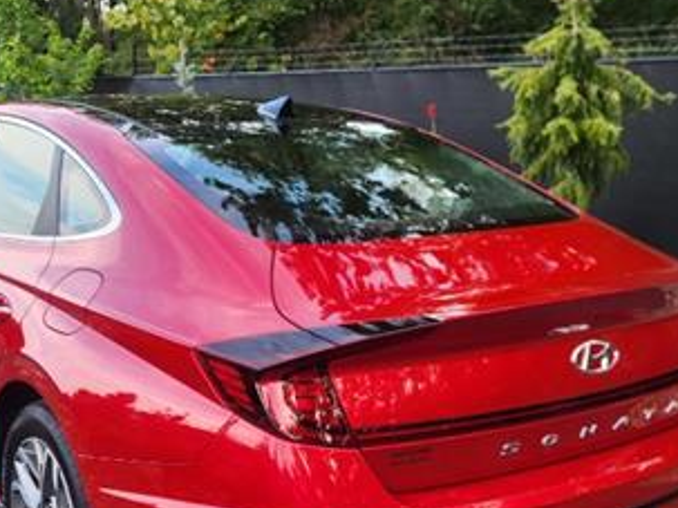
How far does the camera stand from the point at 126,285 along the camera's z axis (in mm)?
2371

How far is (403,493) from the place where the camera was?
200 centimetres

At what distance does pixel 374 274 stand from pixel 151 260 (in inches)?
22.3

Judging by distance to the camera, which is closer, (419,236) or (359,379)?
(359,379)

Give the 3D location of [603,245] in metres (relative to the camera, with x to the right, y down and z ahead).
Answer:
(0.71, -0.02, 2.74)

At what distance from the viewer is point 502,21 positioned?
21.0m

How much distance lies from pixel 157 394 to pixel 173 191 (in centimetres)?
62

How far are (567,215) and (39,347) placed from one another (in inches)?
63.2

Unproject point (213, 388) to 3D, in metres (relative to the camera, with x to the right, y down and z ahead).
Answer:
(-0.27, 0.29, 2.03)

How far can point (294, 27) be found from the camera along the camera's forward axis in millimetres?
19286

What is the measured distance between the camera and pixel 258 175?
2682mm

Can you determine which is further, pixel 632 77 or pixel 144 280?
pixel 632 77

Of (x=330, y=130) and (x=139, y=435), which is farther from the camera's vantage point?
(x=330, y=130)

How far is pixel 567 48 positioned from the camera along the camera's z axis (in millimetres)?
6669

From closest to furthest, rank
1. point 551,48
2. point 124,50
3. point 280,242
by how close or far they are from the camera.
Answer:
point 280,242, point 551,48, point 124,50

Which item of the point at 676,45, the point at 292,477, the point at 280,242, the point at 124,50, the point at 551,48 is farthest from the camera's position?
the point at 124,50

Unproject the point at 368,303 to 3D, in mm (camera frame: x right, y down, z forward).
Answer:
(60, 109, 2107)

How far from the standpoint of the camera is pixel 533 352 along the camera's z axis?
7.09 ft

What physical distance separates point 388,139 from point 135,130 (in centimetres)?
86

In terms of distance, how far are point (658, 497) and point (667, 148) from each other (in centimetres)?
606

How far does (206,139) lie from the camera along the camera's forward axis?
2.89 meters

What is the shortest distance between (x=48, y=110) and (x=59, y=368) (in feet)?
3.71

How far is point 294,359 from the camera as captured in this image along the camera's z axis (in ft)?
6.40
